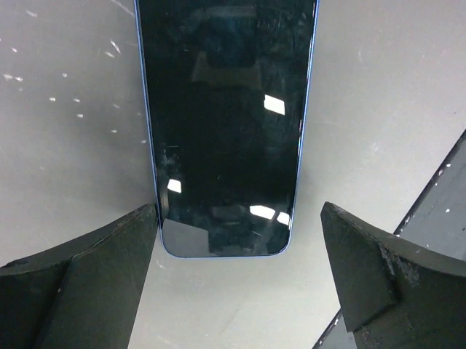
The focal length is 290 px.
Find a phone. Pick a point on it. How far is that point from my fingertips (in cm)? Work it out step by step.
Where the fingertips would meet: at (238, 211), depth ≈ 14.9 cm
Phone: at (227, 62), depth ≈ 11.9 cm
Forward = object depth − fingertip depth = 11.9 − 14.9 = -3.0 cm
Right of the fingertips ≈ -0.5 cm
Down from the fingertips ≈ -6.7 cm
Distance = √(forward² + right² + down²) = √((-3.0)² + (-0.5)² + (-6.7)²) = 7.4 cm
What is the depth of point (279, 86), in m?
0.125
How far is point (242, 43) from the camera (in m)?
0.117
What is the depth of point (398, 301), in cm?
7.7
